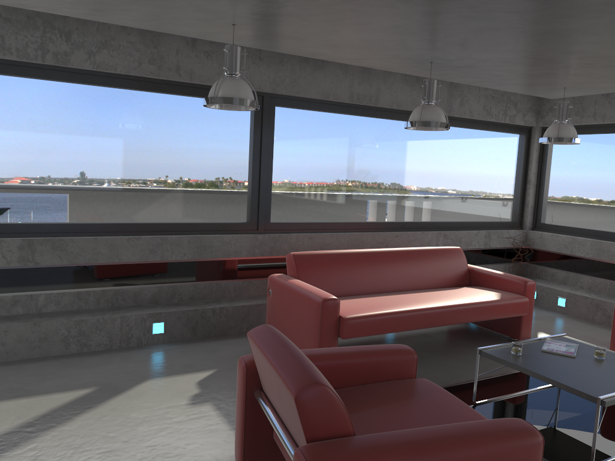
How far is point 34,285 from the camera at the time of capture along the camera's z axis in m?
4.67

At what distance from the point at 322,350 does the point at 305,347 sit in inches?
59.3

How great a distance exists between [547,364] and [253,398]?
7.03 ft

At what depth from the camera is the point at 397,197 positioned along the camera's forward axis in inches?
265

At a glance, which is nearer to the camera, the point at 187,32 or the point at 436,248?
the point at 187,32

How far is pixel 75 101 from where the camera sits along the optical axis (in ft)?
15.7

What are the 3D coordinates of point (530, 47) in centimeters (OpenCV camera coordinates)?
(162, -133, 386)

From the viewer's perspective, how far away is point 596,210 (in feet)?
23.1

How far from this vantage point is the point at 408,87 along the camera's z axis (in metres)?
6.40

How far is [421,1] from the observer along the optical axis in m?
2.98

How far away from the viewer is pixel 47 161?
4.74 metres

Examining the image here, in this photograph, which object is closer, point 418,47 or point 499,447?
point 499,447

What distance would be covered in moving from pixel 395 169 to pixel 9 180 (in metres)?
4.21

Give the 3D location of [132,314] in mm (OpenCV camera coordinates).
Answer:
(-1583, 757, 4815)

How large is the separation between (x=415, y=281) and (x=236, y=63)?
10.1 ft

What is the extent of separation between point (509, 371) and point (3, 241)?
4.51 m

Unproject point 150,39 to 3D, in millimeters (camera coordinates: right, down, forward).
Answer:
(-1443, -1757, 4893)

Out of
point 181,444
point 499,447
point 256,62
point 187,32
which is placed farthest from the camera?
point 256,62

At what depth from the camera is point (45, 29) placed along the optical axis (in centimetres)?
447

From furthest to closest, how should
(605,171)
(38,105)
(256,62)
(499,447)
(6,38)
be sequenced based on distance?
(605,171)
(256,62)
(38,105)
(6,38)
(499,447)

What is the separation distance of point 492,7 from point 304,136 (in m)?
3.15

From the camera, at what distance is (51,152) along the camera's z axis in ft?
15.6

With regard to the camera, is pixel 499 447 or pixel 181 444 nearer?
pixel 499 447
